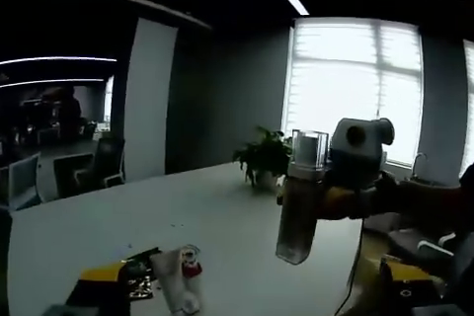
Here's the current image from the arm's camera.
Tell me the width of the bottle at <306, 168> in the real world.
1.2in

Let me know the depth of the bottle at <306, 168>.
6.6in

